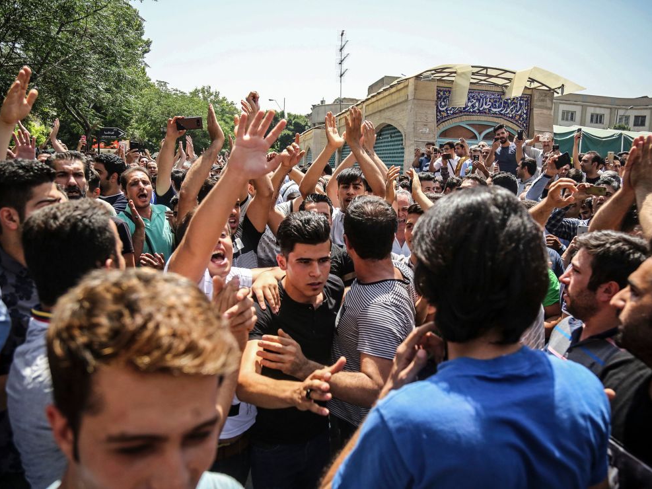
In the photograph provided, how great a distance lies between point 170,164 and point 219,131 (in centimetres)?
133

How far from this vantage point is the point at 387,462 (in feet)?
3.47

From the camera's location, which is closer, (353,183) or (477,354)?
(477,354)

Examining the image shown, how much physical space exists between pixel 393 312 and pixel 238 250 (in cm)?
229

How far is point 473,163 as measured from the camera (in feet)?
30.4

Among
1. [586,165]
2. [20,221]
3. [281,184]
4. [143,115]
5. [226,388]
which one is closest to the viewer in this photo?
[226,388]

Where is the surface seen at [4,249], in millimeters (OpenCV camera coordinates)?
(-1557, 24, 2197)

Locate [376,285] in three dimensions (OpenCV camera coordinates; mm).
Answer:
(265, 211, 2330)

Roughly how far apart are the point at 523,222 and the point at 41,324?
154 centimetres

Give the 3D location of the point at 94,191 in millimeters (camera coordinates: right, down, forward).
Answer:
(-2853, -649, 5584)

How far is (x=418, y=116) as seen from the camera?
19.6 meters

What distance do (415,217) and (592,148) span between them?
20.7 metres

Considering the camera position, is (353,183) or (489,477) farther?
(353,183)

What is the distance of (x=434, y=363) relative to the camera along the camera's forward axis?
148 centimetres

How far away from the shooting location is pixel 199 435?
975 mm

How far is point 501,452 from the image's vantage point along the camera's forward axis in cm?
103

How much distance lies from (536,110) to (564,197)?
64.5ft

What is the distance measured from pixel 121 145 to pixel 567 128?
2032cm

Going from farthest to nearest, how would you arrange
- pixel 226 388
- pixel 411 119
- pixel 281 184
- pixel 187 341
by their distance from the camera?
pixel 411 119 > pixel 281 184 > pixel 226 388 > pixel 187 341

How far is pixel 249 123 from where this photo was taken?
7.79 feet

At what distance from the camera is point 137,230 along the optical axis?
4.32m

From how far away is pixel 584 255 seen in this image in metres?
2.24

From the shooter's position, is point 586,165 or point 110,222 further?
point 586,165
